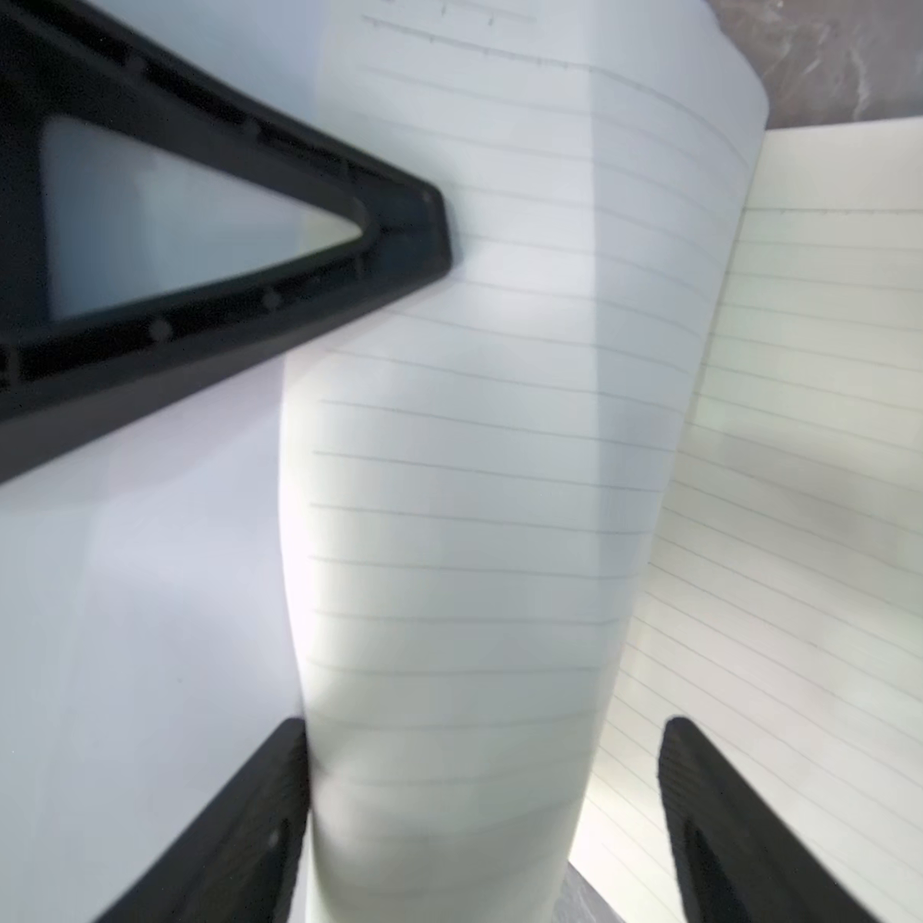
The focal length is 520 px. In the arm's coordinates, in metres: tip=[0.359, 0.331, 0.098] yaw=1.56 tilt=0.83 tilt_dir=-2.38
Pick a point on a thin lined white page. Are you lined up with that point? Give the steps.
Thin lined white page: pixel (484, 414)
Going straight down, the gripper lands at: (655, 650)
Gap right in the picture ≈ 0.002 m
Gap up in the picture ≈ 0.057 m
Picture right, in the arm's axes = (cos(yaw), sin(yaw)) = (cos(1.56), sin(1.56)) = (0.011, 1.000)
Picture up, in the arm's axes = (-sin(yaw), cos(yaw)) = (-1.000, 0.011)
Move = gap right × picture right + gap up × picture up = 0.002 × (0.011, 1.000) + 0.057 × (-1.000, 0.011) = (-0.057, 0.003) m
New position = tip + move = (0.359, 0.331) + (-0.057, 0.003) = (0.302, 0.334) m
Length of the move = √((-0.057)² + 0.003²) = 0.057 m
Lined up (within 0.02 m)? 0.057 ≥ 0.02, so no
